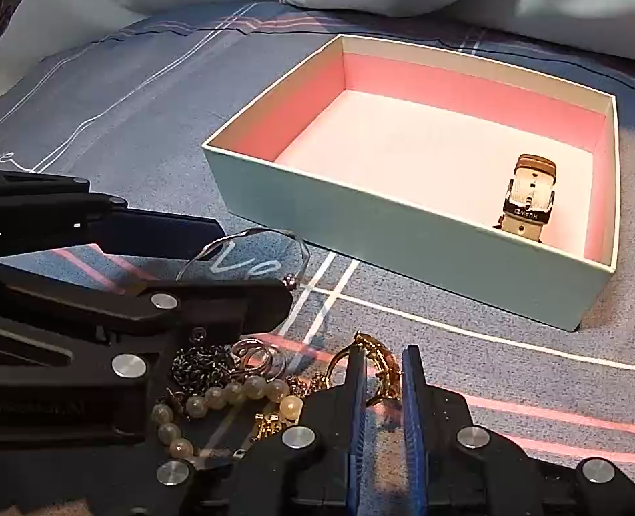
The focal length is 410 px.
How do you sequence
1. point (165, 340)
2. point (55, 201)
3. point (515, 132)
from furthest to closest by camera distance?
point (515, 132) → point (55, 201) → point (165, 340)

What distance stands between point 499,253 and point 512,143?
0.441 feet

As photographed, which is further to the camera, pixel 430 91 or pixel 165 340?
pixel 430 91

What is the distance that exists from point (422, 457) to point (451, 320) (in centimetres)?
10.7

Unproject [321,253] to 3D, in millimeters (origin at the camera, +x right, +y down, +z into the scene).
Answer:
(2, -3, 214)

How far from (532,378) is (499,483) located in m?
0.101

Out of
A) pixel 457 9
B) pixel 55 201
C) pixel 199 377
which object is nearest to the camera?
pixel 55 201

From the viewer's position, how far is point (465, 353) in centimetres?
16.3

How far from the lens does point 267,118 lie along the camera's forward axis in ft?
0.791

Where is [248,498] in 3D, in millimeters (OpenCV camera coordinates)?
(-14, 43, 64)

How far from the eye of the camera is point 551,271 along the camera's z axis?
5.54 inches

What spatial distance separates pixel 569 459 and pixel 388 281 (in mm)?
116

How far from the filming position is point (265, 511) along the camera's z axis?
0.061 meters

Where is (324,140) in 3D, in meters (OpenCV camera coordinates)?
(0.004, -0.080, 0.272)

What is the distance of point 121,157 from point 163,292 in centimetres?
24.2

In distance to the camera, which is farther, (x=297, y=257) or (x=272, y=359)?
(x=297, y=257)

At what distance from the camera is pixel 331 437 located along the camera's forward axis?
8.5cm

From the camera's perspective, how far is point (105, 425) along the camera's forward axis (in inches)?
2.81

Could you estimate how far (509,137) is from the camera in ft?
0.816

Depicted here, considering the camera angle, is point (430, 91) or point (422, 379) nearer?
point (422, 379)

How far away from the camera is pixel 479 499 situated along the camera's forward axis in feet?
0.211

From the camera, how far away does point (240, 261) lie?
214 mm

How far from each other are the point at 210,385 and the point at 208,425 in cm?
1.8
